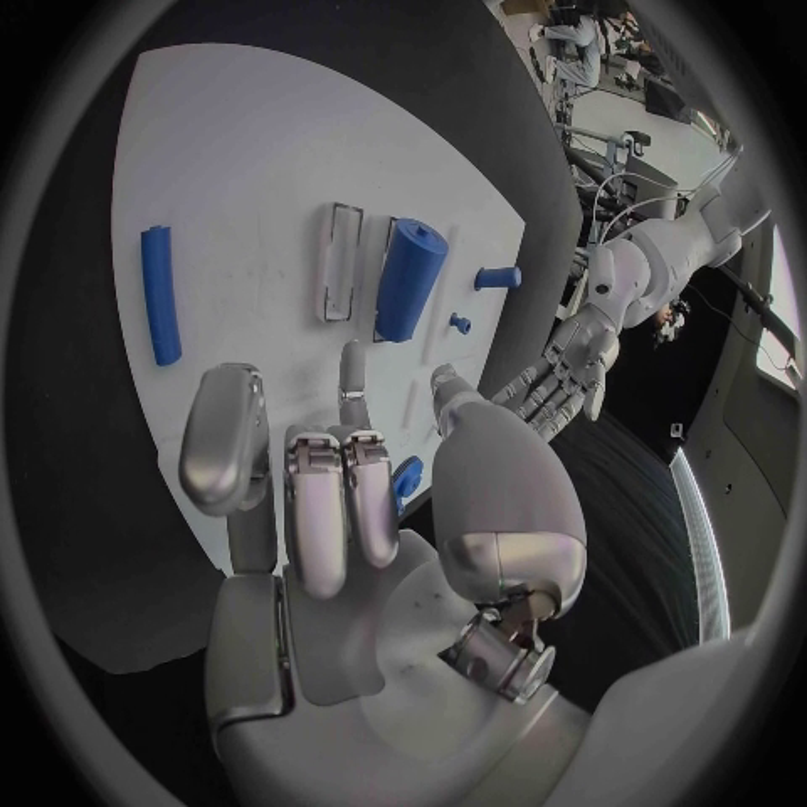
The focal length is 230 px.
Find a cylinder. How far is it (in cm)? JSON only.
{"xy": [409, 278], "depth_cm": 12.3}
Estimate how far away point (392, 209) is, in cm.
13.1
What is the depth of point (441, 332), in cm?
21.7
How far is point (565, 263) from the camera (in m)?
0.462
